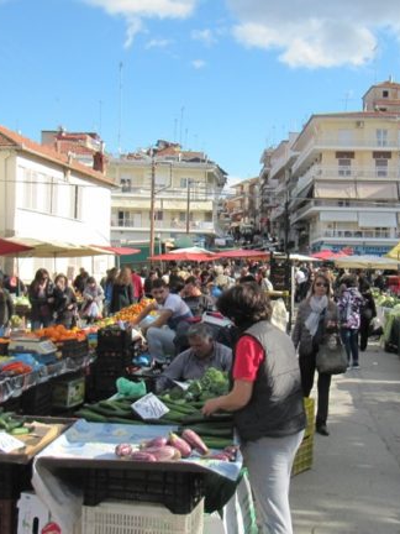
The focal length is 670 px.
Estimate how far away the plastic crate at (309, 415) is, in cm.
675.4
